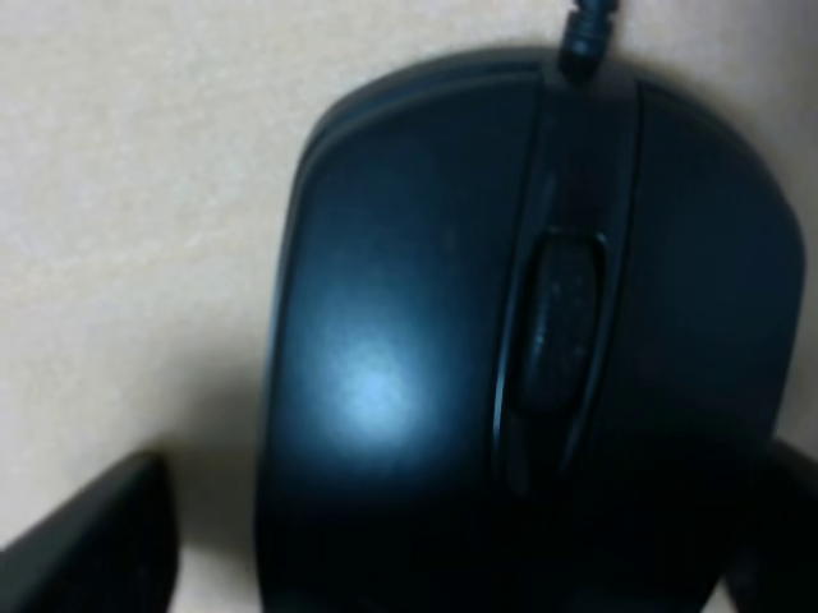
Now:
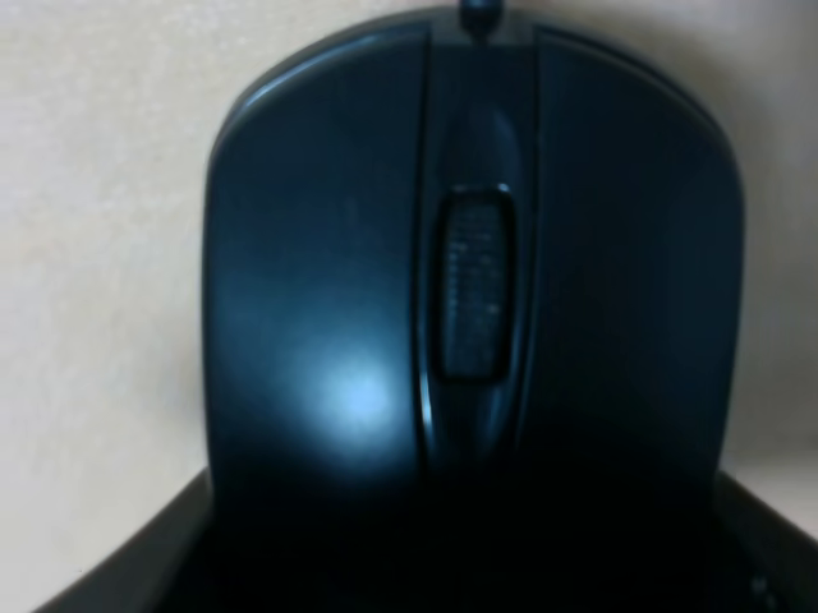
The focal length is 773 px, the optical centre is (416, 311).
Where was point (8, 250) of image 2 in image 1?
out of view
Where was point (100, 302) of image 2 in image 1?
[60, 373]
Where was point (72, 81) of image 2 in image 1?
[28, 120]
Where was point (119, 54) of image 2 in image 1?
[81, 90]
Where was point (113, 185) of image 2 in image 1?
[75, 239]
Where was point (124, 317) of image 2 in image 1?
[88, 390]
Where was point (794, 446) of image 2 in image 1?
out of view
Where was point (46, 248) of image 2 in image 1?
out of view
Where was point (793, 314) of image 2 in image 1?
out of view
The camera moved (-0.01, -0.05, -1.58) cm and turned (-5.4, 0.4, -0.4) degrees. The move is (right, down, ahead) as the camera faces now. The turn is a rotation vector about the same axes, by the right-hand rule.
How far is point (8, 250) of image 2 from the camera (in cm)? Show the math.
Match in image 1: out of view, so can't triangulate
Estimated depth ≈ 12.5 cm
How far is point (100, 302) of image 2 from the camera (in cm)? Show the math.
Match in image 1: (60, 373)
Lens distortion: small
Corrected for the turn = (60, 373) rotated by (5.4, -0.4, 0.4) degrees = (54, 298)
Shift in x = 54 - 100 = -46 px
Pixels from centre = 54 - 416 = -362 px
Depth = (focal length * move right - pixels from centre * move ahead) / shift = (773 * (-0.01) - (-362) * (-1.58)) / (-46) = (-7.73 - 571.96) / (-46) = -579.69 / (-46) = 12.6 cm
